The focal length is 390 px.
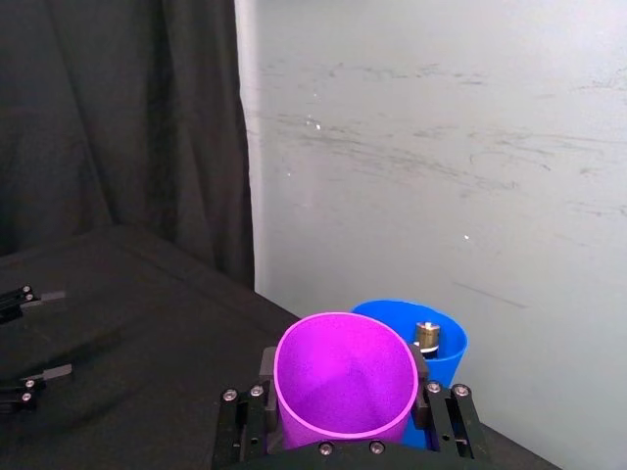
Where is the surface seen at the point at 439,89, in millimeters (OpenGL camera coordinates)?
(191, 221, -579)

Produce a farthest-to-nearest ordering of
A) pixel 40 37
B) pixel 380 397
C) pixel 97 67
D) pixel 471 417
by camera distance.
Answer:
pixel 97 67
pixel 40 37
pixel 380 397
pixel 471 417

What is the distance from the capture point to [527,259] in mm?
575

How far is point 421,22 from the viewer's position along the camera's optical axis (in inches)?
22.24

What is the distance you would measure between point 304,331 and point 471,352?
0.635m

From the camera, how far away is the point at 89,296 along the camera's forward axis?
0.558 meters

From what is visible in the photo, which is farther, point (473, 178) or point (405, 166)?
point (405, 166)

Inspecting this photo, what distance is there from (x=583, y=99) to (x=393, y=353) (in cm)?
48.3

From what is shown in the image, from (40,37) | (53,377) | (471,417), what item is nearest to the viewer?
(471,417)

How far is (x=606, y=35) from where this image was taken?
1.431ft

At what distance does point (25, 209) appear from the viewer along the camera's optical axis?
0.677m

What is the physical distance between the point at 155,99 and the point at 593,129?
721 millimetres

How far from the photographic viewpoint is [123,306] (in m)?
0.533

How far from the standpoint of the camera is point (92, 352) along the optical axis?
0.451m

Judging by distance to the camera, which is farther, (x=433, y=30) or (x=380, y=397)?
(x=433, y=30)

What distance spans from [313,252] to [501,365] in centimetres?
43.8

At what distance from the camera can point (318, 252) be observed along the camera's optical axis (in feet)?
2.895

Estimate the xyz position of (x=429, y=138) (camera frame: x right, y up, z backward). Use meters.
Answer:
(0.187, 0.155, -0.616)

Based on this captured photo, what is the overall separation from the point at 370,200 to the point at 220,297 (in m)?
0.339

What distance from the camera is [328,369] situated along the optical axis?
0.554 feet

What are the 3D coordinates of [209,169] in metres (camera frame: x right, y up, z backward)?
(-0.230, 0.146, -0.858)

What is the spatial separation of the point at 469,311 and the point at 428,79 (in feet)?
1.291

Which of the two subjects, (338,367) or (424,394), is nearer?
(424,394)
